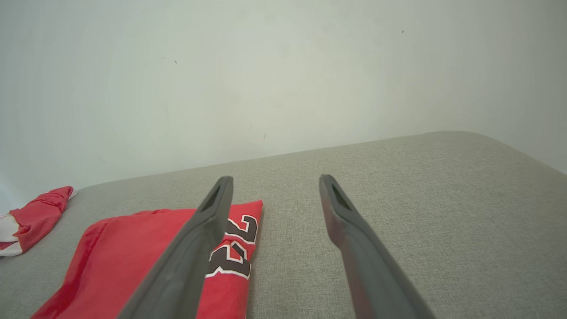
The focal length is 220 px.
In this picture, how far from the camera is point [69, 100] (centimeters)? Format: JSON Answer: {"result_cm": 64.4}
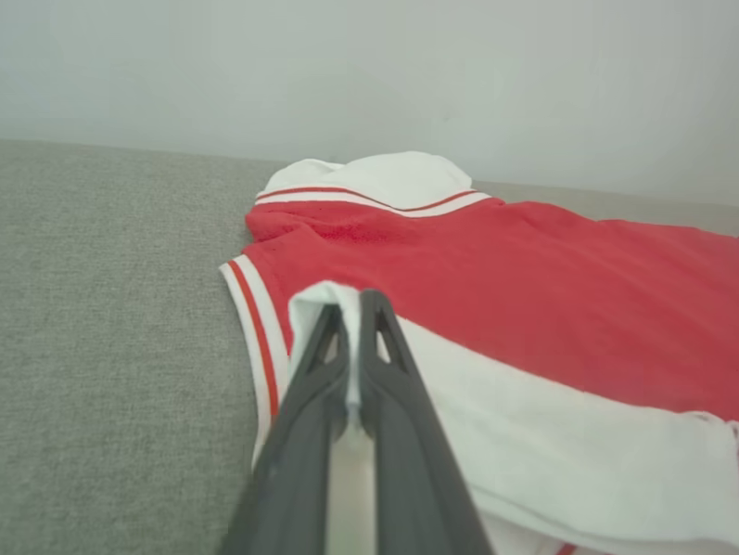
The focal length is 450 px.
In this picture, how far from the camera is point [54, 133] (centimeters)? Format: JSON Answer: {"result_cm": 40.0}
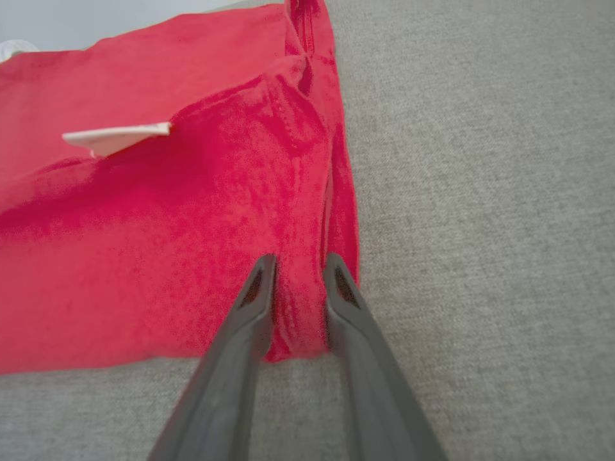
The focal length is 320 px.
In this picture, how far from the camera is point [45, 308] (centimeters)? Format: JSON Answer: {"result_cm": 11.8}
